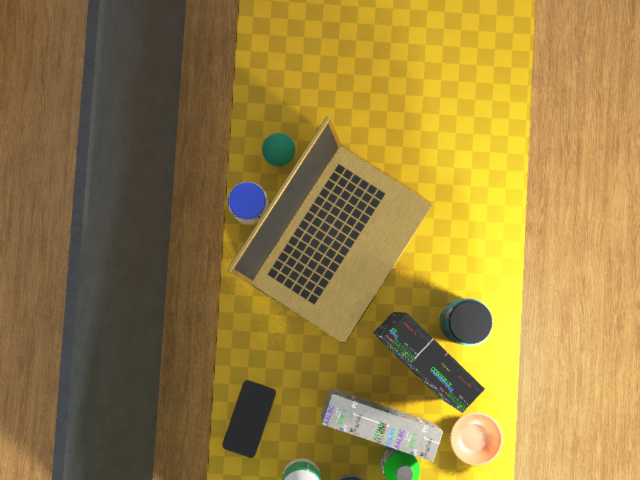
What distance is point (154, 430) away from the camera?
291.0cm

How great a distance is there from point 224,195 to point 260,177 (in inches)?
37.06

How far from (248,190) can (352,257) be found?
25.3cm

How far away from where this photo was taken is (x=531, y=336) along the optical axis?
2978 mm

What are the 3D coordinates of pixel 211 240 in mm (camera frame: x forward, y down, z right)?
(2983, 1, -315)

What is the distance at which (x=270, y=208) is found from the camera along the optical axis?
1.848 meters

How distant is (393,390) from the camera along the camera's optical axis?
203.9 cm

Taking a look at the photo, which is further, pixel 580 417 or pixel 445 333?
pixel 580 417

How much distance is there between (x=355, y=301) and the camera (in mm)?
2038

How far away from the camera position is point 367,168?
2057 mm

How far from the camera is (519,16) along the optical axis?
2095 mm

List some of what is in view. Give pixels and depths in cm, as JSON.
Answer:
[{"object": "bowl", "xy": [476, 438], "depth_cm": 203.1}, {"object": "jar", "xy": [248, 202], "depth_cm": 196.0}]

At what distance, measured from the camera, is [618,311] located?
2.986 m

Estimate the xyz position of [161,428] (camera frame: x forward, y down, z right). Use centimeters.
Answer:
(294.3, 54.0, -45.4)

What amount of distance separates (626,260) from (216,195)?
1.209 meters

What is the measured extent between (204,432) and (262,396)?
97.4 centimetres

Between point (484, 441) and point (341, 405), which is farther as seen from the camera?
point (484, 441)

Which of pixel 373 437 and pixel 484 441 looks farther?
pixel 484 441
